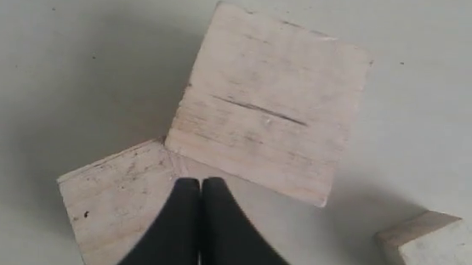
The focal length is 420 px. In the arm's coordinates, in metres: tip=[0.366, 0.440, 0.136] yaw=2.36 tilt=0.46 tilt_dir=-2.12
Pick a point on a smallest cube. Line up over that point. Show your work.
Smallest cube: pixel (427, 249)
Where the gripper would land: (222, 164)
Error right in the image ~ 0.109 m
Error up in the image ~ -0.037 m
Image right, in the arm's axes = (cos(yaw), sin(yaw)) = (cos(2.36), sin(2.36)) = (-0.710, 0.704)
Image up, in the arm's axes = (-sin(yaw), cos(yaw)) = (-0.704, -0.710)
Move = error right * image right + error up * image up = 0.109 * (-0.710, 0.704) + (-0.037) * (-0.704, -0.710) = (-0.051, 0.103) m
New position = tip + move = (0.366, 0.440) + (-0.051, 0.103) = (0.315, 0.543) m
Distance to move = sqrt((-0.051)**2 + 0.103**2) = 0.115 m
Already lined up (within 0.02 m)? 0.115 >= 0.02, so no
